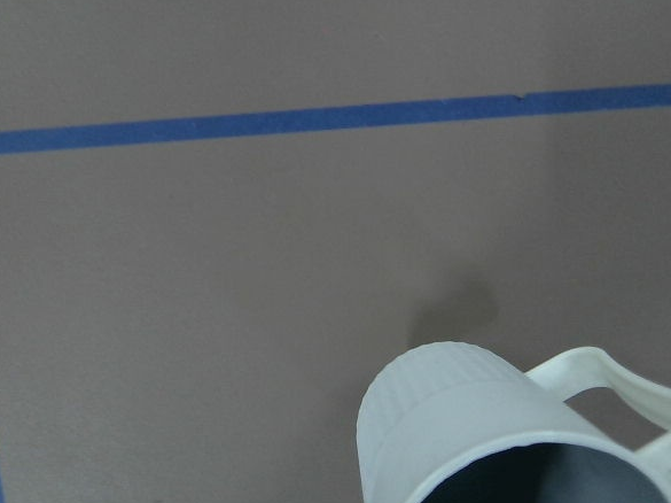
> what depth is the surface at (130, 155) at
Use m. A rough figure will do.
About 0.24 metres
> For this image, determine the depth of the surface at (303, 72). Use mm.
About 238 millimetres
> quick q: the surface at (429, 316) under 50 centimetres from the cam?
Yes
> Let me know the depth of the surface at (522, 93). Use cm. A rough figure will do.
About 24 centimetres
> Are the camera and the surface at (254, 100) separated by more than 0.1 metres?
Yes
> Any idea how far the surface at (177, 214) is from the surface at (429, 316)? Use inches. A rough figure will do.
About 5 inches
